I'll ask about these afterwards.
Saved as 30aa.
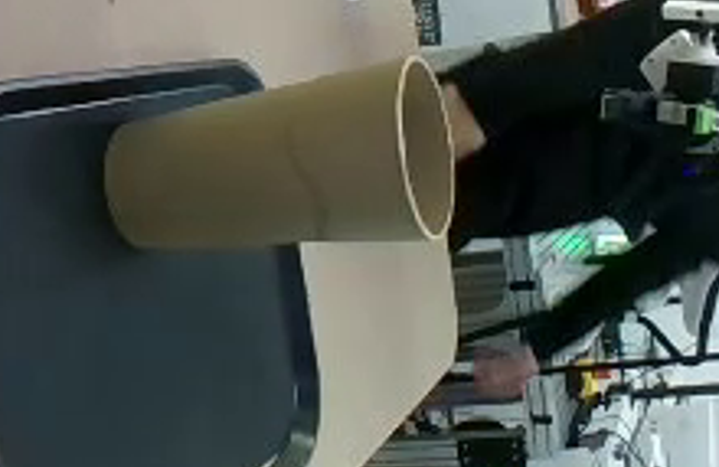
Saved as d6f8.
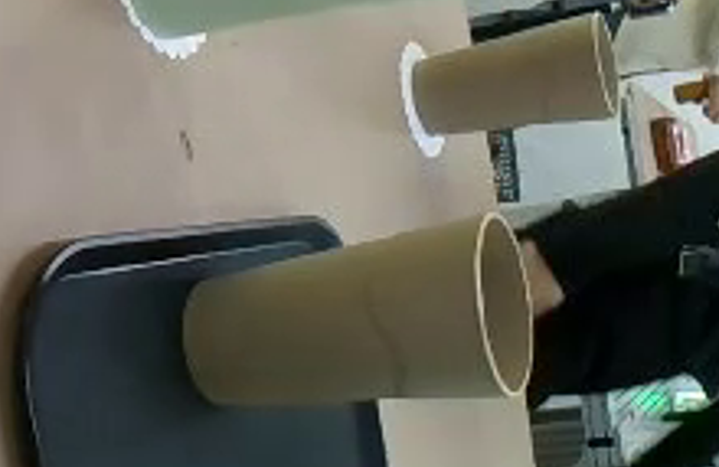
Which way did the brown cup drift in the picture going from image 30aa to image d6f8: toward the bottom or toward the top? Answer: toward the bottom
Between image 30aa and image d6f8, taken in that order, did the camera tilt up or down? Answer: up
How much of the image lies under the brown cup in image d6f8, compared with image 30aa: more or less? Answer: less
